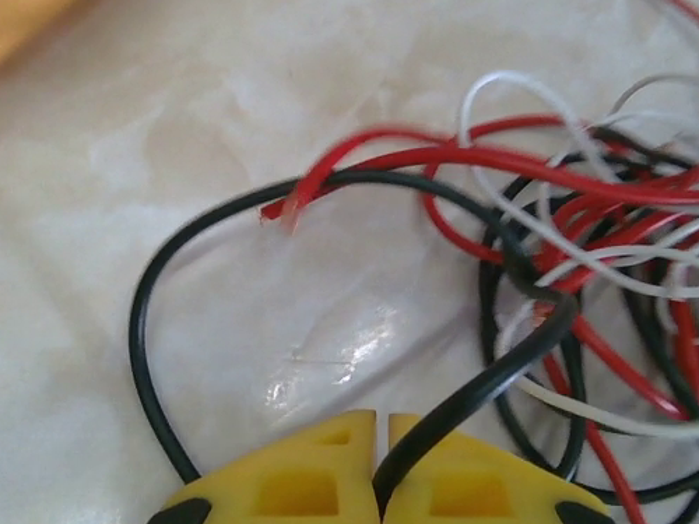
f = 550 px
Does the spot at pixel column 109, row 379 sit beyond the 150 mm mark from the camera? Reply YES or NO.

NO

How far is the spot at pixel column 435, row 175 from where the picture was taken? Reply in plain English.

Somewhere near 147 mm.

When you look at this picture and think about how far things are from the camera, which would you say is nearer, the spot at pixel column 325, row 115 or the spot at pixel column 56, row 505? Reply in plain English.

It looks like the spot at pixel column 56, row 505 is nearer.

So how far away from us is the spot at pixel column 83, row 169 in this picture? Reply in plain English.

I'd estimate 125 mm.

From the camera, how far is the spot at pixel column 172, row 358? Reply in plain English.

About 119 mm from the camera.

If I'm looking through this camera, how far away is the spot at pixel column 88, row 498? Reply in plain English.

Roughly 108 mm.

